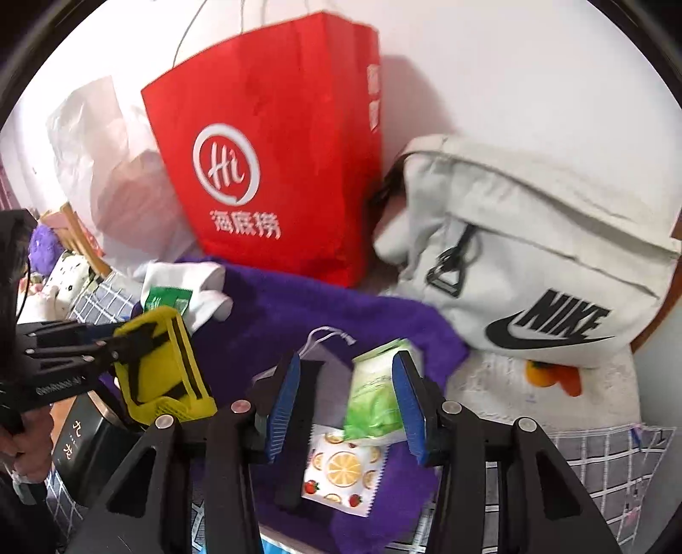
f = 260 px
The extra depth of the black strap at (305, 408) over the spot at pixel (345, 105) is 0.044 metres.
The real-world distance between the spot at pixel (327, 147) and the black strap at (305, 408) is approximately 0.206 metres.
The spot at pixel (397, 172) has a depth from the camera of 0.239 metres.
